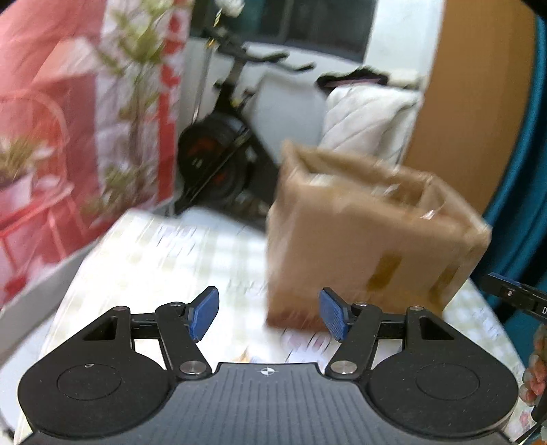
I want to know how far the pale checked cloth at pixel x=164, y=260 is from the camera.
Answer:
About 0.429 meters.
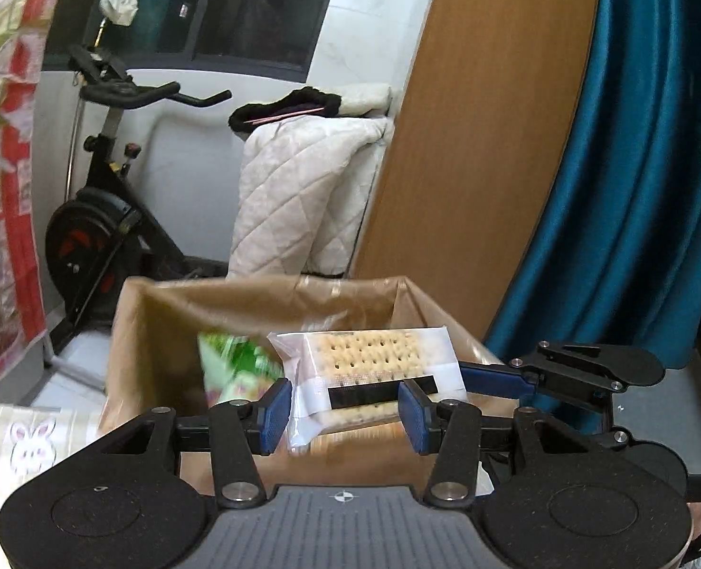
I want to know how far the open cardboard box at pixel x=276, y=309 is from the camera.
Answer:
About 0.350 meters.
